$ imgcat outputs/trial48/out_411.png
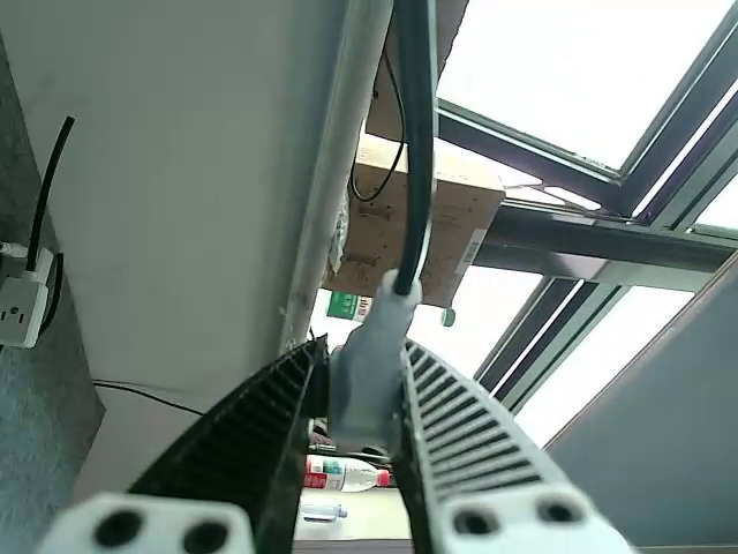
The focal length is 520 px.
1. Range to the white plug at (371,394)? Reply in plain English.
4.4 inches, roughly.
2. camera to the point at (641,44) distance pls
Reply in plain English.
24.6 inches or so.
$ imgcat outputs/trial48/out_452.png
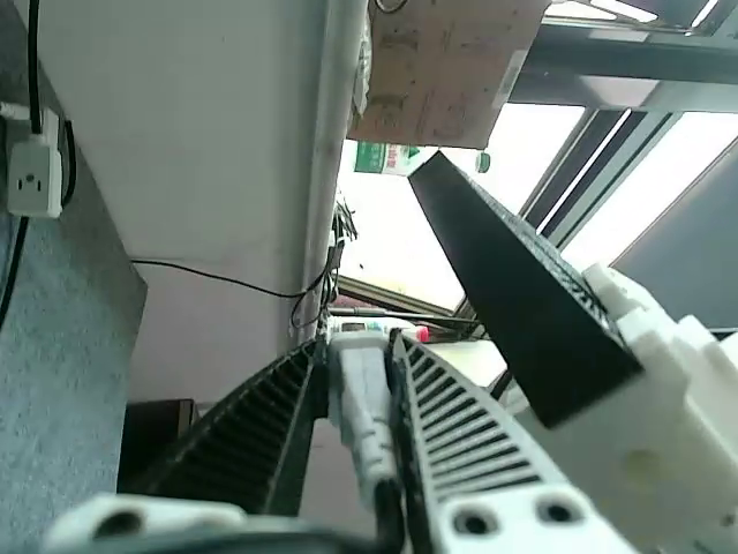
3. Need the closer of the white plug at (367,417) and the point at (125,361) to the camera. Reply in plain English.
The white plug at (367,417) is closest.
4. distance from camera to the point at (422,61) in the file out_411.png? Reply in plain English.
Looks like 3.2 inches.
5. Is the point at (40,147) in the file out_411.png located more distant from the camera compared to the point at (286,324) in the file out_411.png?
No.
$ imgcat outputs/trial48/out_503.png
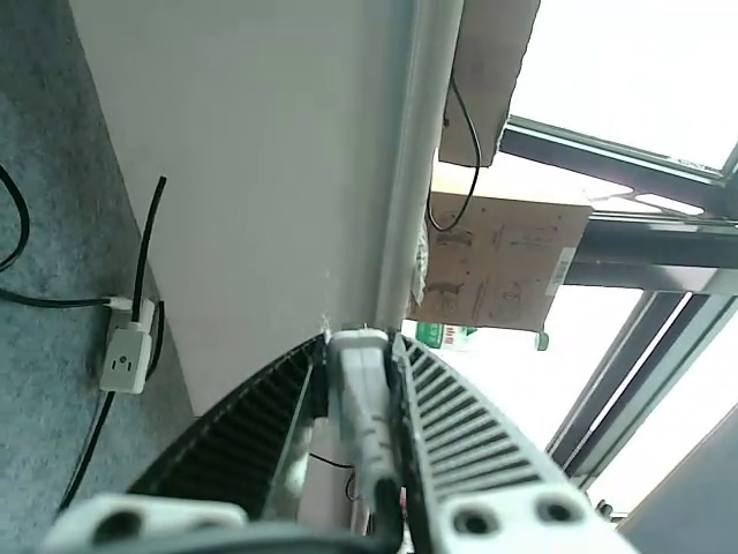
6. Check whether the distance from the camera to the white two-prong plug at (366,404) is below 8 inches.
Yes.
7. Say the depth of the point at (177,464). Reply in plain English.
Maybe 3.4 inches.
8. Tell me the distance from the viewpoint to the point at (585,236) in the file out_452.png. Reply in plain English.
Estimated at 40.3 inches.
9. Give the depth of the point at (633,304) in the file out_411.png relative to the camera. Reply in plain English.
It's roughly 34.3 inches from the lens.
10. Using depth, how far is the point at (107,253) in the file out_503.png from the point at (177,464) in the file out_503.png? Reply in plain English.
Best guess: 16.3 inches.
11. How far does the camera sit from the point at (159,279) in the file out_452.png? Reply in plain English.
The depth is 29.9 inches.
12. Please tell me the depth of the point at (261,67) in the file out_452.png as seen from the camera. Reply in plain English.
It's roughly 18.3 inches from the lens.
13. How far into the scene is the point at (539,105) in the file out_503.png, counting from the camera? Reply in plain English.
It's 27.9 inches away.
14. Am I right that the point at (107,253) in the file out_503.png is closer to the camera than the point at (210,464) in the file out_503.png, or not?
No.
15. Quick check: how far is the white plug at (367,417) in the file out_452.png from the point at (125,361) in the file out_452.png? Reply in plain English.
Somewhere around 25.8 inches.
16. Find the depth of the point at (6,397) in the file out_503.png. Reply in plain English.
It's about 12.5 inches away.
